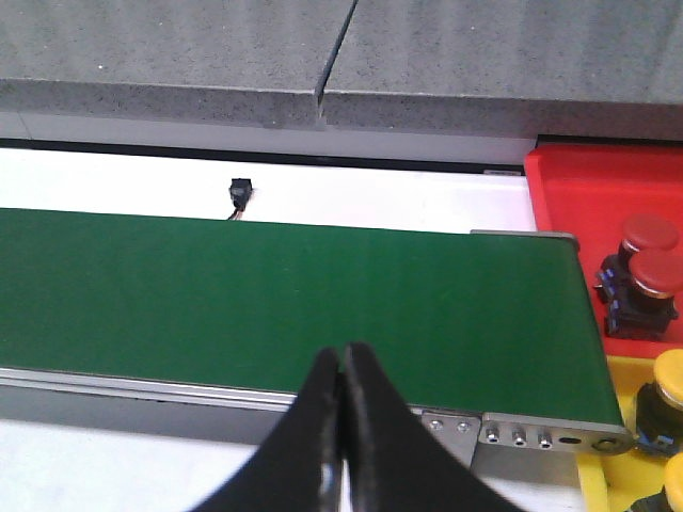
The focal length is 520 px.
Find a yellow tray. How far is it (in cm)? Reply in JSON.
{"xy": [622, 479], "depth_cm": 33.1}
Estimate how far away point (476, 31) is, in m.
0.609
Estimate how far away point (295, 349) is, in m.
0.332
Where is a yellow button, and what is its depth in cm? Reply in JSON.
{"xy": [669, 363], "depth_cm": 30.4}
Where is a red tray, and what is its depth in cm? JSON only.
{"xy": [587, 187], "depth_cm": 53.7}
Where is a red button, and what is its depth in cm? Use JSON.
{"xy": [648, 232], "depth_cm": 38.0}
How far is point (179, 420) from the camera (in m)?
0.348
